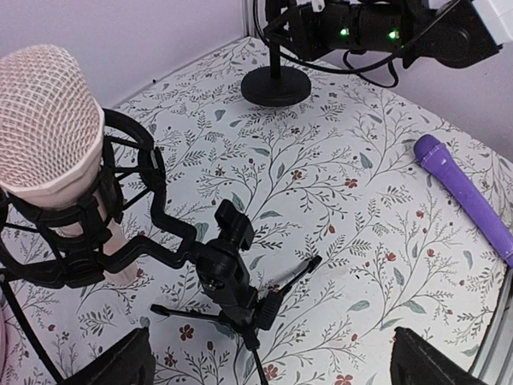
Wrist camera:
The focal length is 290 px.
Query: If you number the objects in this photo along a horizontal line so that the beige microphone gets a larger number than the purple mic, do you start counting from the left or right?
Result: right
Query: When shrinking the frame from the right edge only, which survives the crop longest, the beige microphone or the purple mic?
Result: the beige microphone
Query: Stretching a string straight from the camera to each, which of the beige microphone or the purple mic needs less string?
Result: the beige microphone
